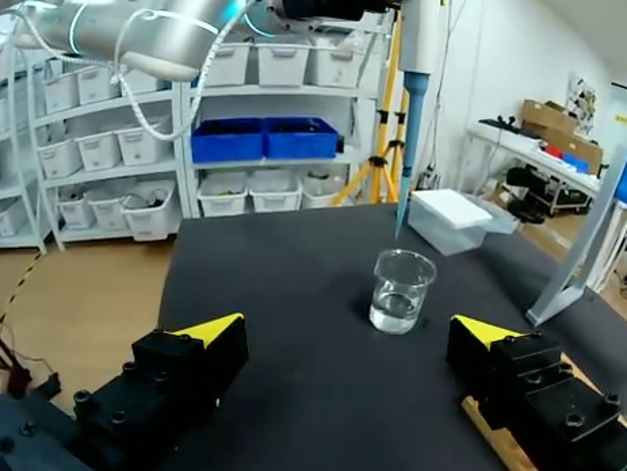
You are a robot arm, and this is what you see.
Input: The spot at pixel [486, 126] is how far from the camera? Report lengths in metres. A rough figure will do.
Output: It's roughly 1.89 m from the lens.
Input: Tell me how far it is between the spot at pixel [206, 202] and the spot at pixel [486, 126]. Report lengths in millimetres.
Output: Estimated: 2163 mm.
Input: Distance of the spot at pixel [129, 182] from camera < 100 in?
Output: Yes.
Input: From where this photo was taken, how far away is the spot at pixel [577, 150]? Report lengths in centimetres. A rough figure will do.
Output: Close to 188 cm.
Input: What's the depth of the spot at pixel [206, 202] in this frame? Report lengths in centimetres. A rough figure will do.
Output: Depth: 162 cm.
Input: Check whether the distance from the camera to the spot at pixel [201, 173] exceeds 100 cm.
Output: Yes.
